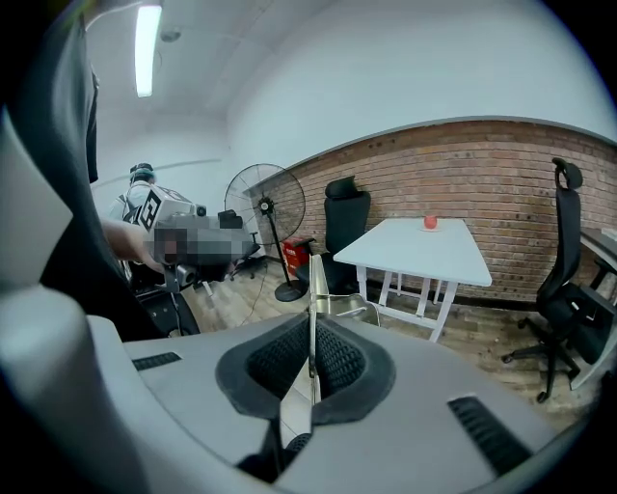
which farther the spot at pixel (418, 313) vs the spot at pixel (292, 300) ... The spot at pixel (292, 300)
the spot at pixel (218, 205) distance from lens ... 244.2 cm
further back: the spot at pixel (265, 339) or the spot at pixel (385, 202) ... The spot at pixel (385, 202)
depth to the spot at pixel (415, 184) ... 93.0 cm
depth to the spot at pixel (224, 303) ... 174.5 cm
